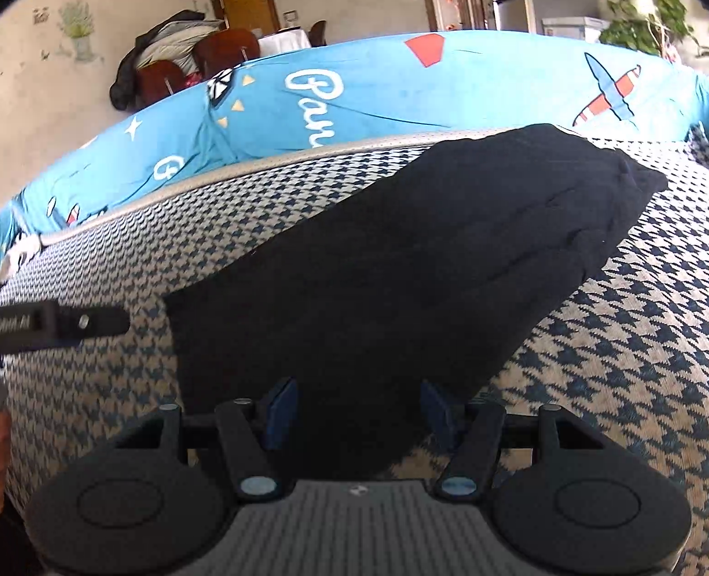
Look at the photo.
Give me the range from the camera to the spot at pixel column 327, row 573. Report lengths in millimeters. Digits only.
35

I'm wondering how far the spot at pixel column 316, row 369 is from the spot at pixel column 302, row 260. Report lengths in millimeters. Digits only.
98

What's the distance to the spot at pixel column 596, row 181 from the camera position? Report lengths in millimeters. Digits only.
247

how far away is the spot at pixel column 238, row 47 from the spot at pixel column 341, row 59
Report lengths in millimeters. Digits only.
1337

Depth to the spot at pixel column 302, row 260, please. Report lengths in millimeters. Digits only.
251

Give me the range from the camera to the spot at pixel column 238, row 47. Report lengths in millimeters. Digits only.
1298

Camera-to-spot at pixel column 316, row 369 range? Report lengths in millimeters. Digits only.
179

